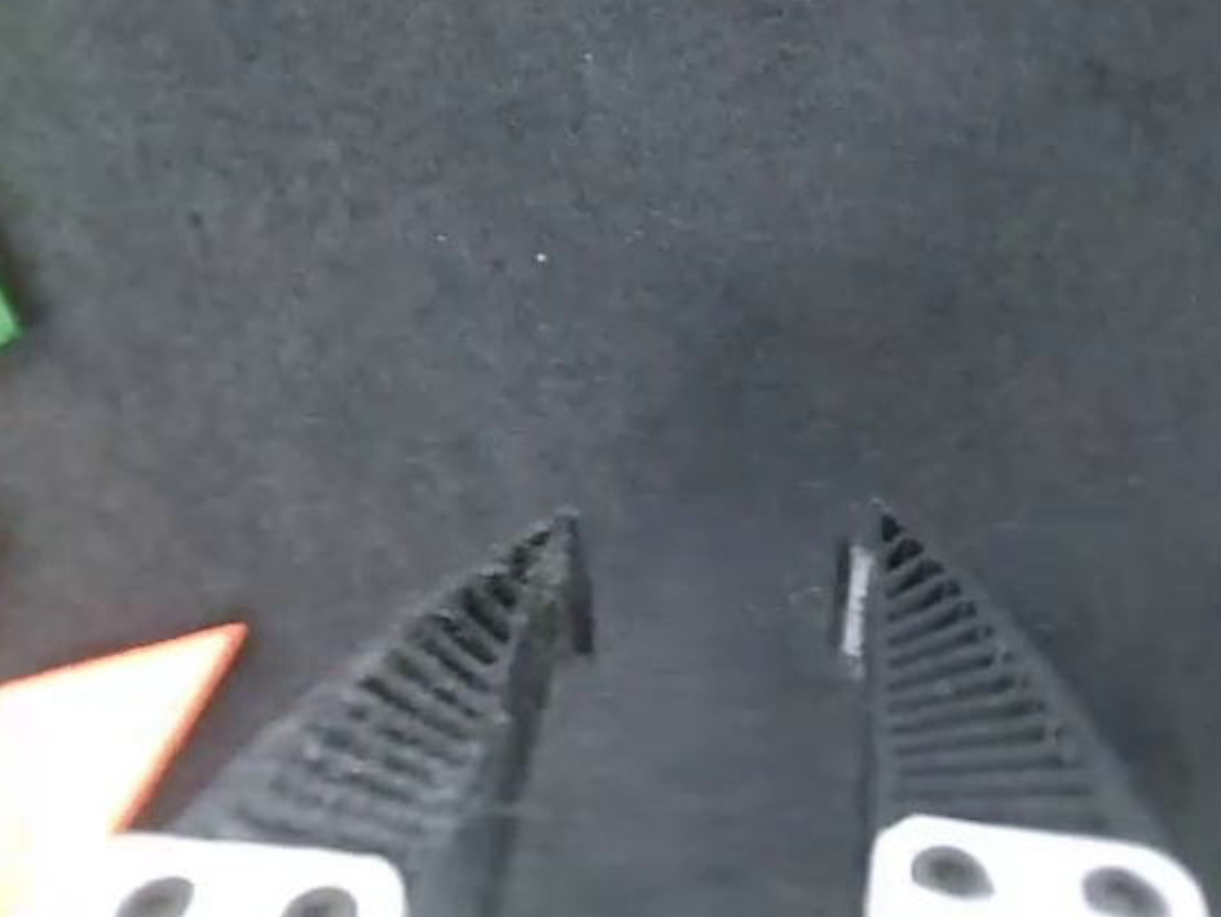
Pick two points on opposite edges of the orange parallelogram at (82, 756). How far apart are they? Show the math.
Real size ~ 2.6 cm
Opposite edges: (17, 679), (132, 816)
Apparent size = sqrt((132 - 17)**2 + (816 - 679)**2) = 179 px
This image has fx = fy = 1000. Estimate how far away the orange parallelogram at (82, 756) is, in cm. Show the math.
Depth = focal length * real size / apparent size = 1000 * 2.6 / 179 = 14.5 cm
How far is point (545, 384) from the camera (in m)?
0.160
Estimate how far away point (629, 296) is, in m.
0.161
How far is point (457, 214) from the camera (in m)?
0.158
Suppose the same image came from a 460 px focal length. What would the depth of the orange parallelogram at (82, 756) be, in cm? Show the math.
Depth = focal length * real size / apparent size = 460 * 2.6 / 179 = 6.7 cm
